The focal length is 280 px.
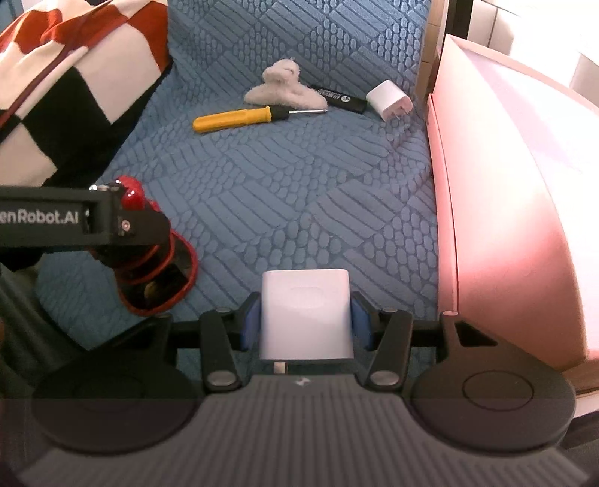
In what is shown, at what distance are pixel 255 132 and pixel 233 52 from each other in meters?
0.141

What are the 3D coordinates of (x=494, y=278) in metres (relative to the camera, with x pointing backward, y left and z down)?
(-0.112, -0.093, 0.021)

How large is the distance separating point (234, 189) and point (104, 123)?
21.4 cm

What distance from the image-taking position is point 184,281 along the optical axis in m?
0.186

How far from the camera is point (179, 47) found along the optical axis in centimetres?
30.3

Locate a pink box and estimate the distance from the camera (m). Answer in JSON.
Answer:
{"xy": [505, 209], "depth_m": 0.110}

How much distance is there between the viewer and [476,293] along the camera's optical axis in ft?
0.425

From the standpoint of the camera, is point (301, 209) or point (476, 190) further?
point (301, 209)

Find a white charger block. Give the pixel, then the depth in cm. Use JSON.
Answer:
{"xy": [305, 311], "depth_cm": 12.3}

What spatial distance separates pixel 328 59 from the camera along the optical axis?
30.7 centimetres

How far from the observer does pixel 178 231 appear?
0.225 metres

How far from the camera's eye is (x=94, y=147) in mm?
256

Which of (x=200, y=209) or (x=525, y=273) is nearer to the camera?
(x=525, y=273)

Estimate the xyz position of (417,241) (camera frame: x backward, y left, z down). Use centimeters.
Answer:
(-21.9, -9.3, 0.4)

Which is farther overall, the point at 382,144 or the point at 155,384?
the point at 382,144

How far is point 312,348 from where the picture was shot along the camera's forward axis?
0.377ft

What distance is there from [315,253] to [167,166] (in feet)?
0.637

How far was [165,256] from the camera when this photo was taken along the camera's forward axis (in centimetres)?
16.6

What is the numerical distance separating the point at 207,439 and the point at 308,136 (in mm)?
296
